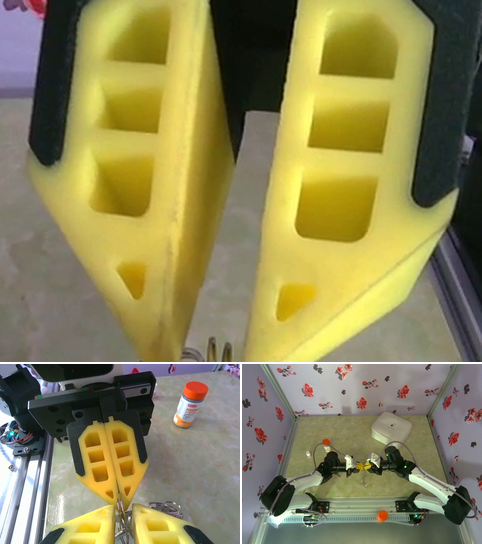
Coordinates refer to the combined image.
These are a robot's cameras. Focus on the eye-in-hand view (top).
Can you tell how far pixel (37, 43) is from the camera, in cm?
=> Roughly 68.8 cm.
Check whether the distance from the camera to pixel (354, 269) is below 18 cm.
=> Yes
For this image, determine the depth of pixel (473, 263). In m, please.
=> Close to 0.386 m.
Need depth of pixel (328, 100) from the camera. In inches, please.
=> Somewhere near 3.4 in.
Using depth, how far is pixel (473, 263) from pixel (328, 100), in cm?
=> Around 33.6 cm, point to point.
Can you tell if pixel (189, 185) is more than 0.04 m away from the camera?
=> Yes
